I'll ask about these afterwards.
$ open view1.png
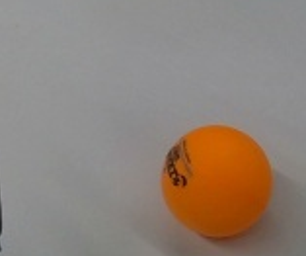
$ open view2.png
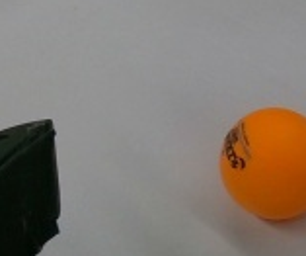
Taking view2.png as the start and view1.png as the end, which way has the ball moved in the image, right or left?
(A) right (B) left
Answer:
(B) left
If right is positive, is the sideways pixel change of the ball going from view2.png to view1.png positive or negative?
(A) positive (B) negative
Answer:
(B) negative
